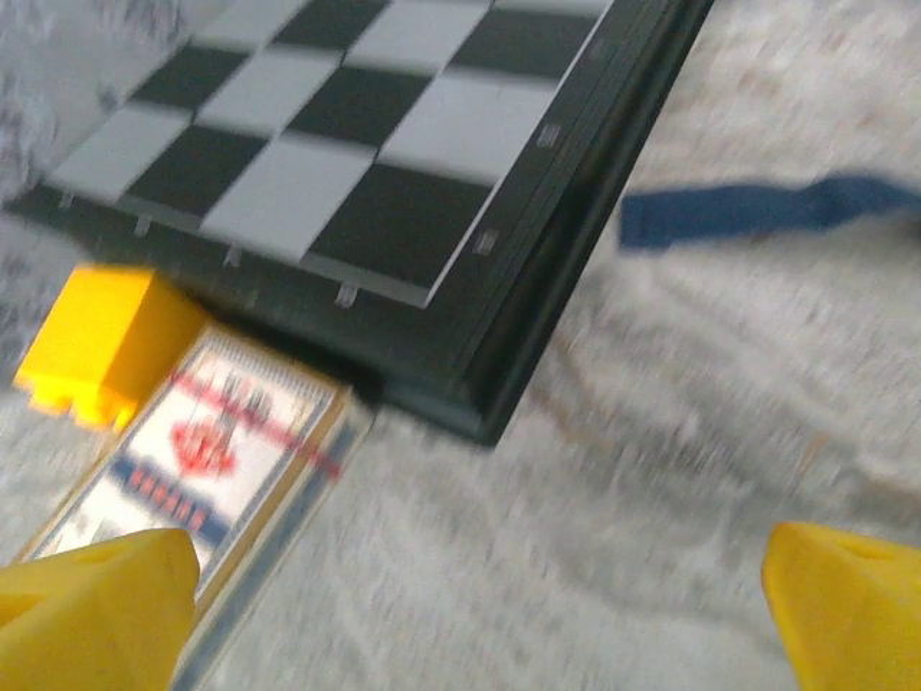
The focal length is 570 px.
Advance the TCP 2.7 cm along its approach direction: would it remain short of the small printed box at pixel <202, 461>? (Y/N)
Y
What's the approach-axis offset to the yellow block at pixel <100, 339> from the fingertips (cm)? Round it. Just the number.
8
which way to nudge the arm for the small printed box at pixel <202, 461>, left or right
left
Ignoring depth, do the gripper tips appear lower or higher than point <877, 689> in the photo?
higher
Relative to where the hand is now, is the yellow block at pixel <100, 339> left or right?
left
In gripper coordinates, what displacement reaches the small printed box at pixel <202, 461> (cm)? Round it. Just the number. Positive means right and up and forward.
-7, -2, 5
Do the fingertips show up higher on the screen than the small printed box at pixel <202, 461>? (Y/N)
N
